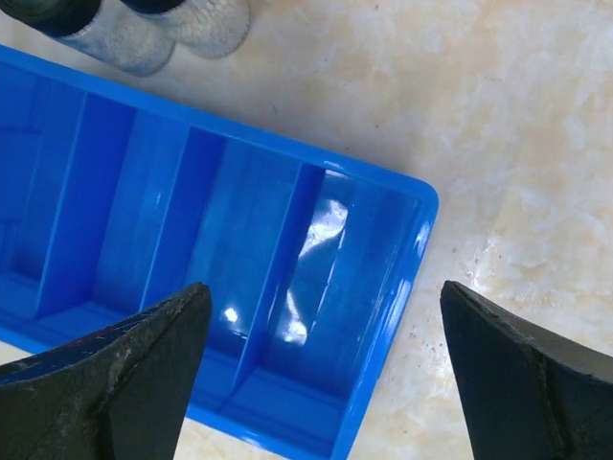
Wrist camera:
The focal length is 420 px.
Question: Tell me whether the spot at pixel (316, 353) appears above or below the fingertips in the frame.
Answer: Below

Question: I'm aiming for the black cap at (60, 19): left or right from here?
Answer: Left

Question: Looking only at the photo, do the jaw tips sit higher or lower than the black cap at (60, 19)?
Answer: Lower

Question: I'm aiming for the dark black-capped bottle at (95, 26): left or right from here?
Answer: Left

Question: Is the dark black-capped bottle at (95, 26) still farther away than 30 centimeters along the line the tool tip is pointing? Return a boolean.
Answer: False

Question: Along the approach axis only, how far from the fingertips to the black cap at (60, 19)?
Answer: 180 millimeters

